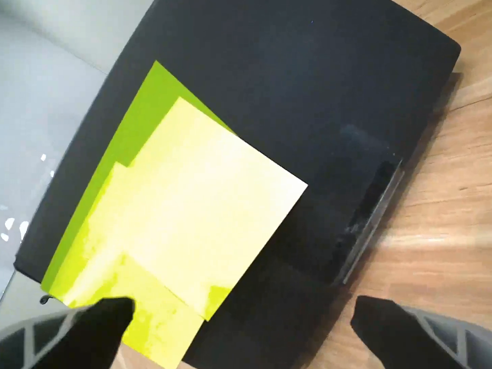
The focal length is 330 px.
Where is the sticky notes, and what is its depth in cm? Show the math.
Position in the image: (180, 218)
Endpoints: (95, 171), (241, 277)
Apparent span = sqrt((241 - 95)^2 + (277 - 171)^2) = 180 px
Physical span: about 8.9 cm
Distance = focal length * physical span / apparent span = 330 * 8.9 / 180 = 16.3 cm
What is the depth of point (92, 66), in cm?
258.6
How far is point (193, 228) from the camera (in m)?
0.155
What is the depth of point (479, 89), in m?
0.157
